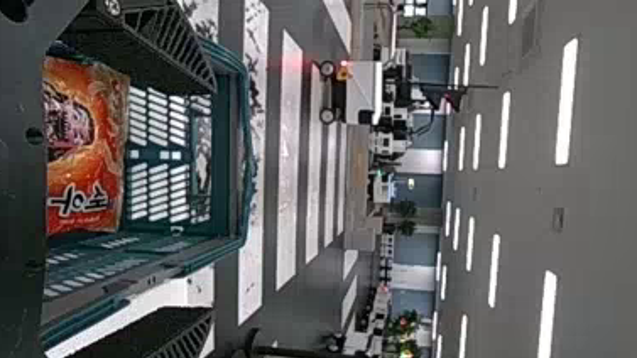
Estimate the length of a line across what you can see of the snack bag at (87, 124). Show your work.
True span ≈ 15.1 cm
Edges: (87, 65), (87, 230)
Span in pixels = 230 - 65 = 165 px
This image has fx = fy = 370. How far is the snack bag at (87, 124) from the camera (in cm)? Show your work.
Depth = focal length × true span / span in pixels = 370 × 15.1 / 165 = 33.9 cm
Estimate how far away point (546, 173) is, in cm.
428.2
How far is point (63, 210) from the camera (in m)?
0.313
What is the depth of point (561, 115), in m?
3.830
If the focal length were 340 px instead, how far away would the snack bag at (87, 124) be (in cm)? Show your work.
Depth = focal length × true span / span in pixels = 340 × 15.1 / 165 = 31.1 cm
